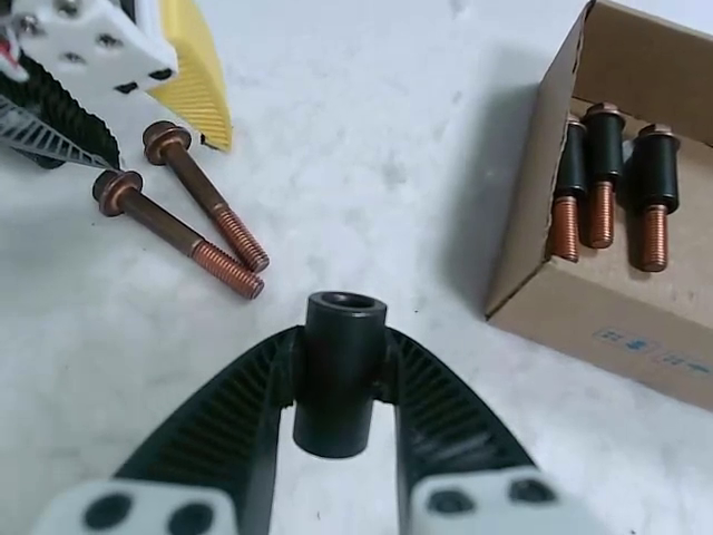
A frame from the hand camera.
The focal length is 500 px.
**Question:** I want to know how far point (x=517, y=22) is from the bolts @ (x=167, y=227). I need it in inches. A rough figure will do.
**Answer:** The distance is about 8 inches.

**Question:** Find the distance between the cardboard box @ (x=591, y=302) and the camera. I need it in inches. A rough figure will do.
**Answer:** I'd say 6 inches.

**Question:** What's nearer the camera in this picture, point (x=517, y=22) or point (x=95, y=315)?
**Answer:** I'd say point (x=95, y=315).

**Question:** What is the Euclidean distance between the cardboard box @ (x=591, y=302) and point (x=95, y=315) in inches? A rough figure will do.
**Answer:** Just about 6 inches.

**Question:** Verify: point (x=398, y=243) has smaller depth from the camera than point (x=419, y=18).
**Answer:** Yes

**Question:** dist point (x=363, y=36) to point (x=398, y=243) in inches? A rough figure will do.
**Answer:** The distance is about 5 inches.

